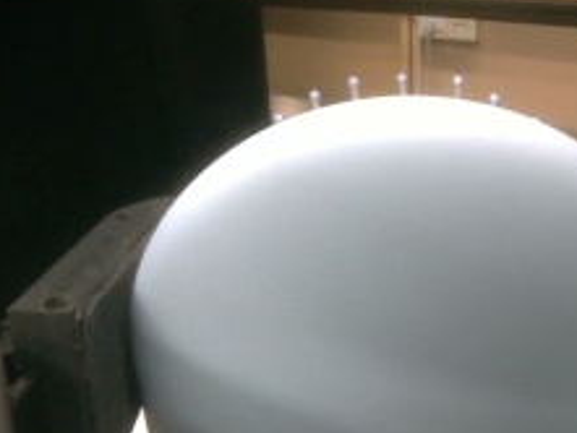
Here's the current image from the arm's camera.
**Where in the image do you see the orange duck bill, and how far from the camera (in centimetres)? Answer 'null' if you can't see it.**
null

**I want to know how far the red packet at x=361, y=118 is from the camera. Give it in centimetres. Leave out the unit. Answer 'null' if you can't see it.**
null

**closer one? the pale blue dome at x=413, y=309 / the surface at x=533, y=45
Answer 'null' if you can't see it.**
pale blue dome at x=413, y=309

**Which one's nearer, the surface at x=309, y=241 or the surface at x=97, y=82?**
surface at x=309, y=241

